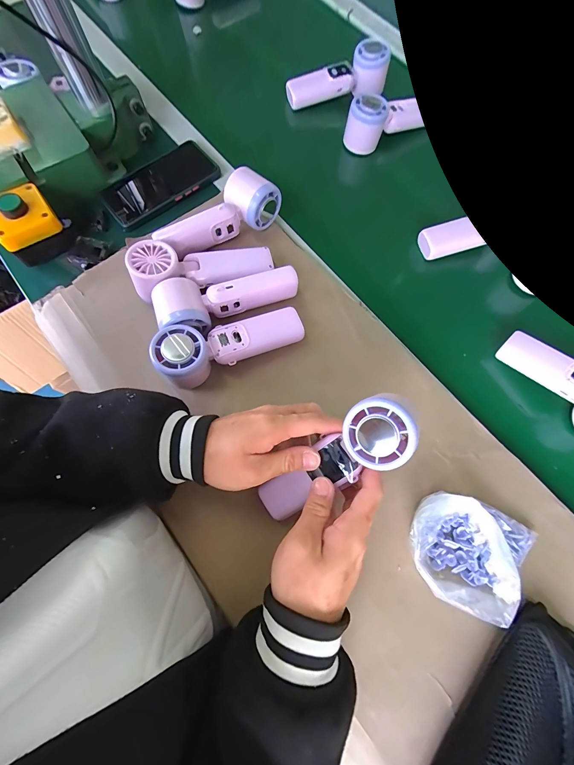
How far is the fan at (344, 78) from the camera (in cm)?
48.6
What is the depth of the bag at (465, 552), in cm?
29.9
